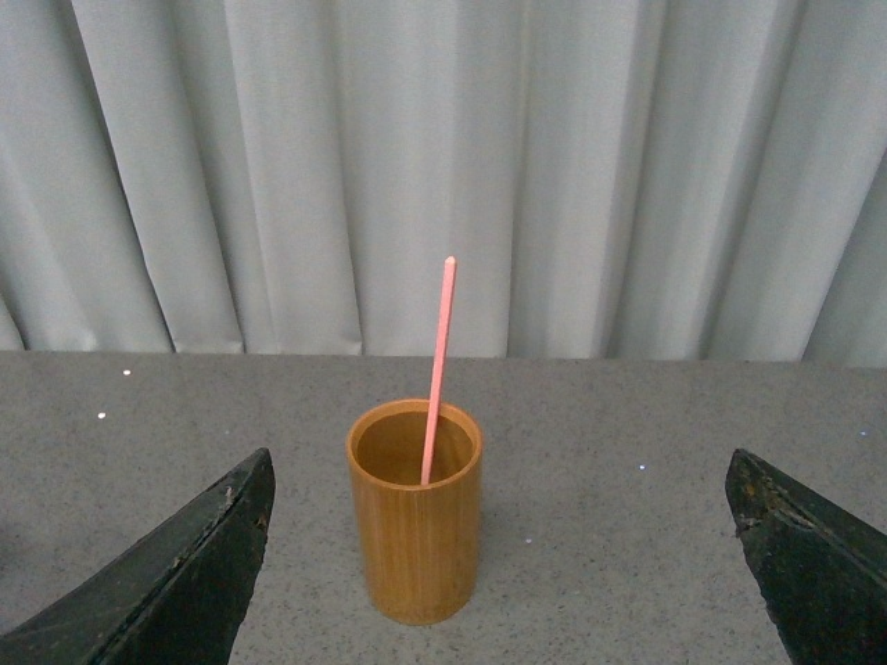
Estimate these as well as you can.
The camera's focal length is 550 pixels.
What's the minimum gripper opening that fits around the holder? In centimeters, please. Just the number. 7.5
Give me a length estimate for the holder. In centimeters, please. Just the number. 14.9
